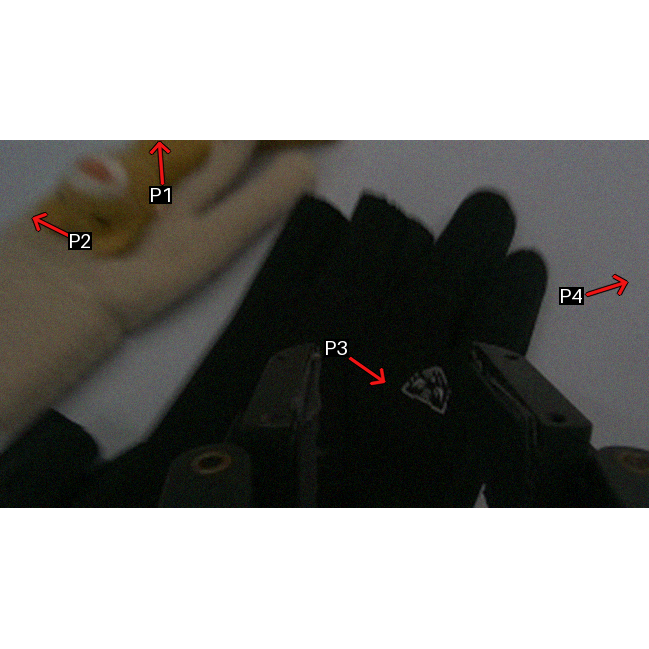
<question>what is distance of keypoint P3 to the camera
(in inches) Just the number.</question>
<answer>6.3</answer>
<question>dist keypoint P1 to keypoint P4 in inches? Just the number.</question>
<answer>7.7</answer>
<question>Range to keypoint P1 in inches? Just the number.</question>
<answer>8.2</answer>
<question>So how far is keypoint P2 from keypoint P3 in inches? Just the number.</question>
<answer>6.0</answer>
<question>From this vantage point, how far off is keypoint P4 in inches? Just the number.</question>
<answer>7.1</answer>
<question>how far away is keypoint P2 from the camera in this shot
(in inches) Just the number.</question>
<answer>7.8</answer>
